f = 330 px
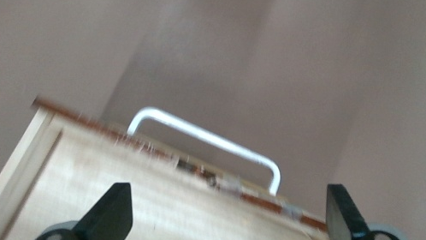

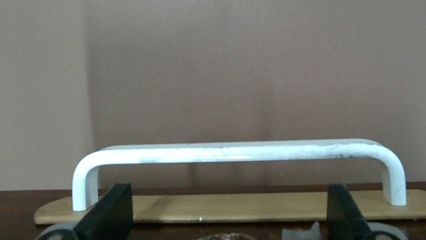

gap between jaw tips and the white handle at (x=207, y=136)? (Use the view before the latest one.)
33.0 cm.
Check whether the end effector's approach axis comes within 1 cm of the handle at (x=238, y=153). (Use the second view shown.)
no
